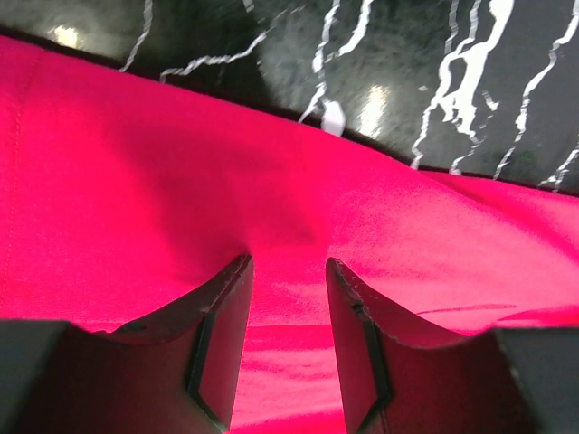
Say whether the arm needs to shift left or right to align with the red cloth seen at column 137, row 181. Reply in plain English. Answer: Left, no doubt.
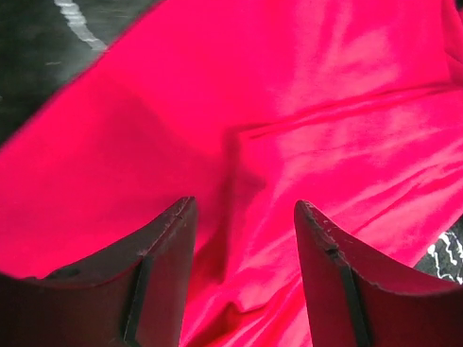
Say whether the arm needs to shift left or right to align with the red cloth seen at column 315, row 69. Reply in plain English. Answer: Right, no doubt.
